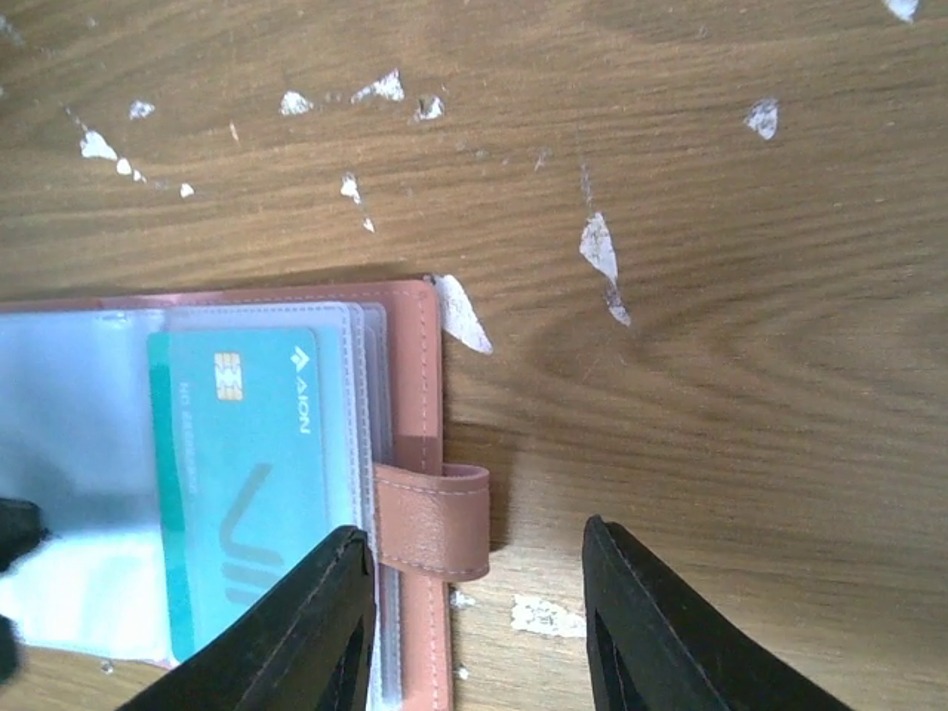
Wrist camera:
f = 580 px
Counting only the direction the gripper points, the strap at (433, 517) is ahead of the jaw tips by 20 mm.
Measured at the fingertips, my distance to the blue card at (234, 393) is 70 mm.
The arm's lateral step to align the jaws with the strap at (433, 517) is 9 mm left.
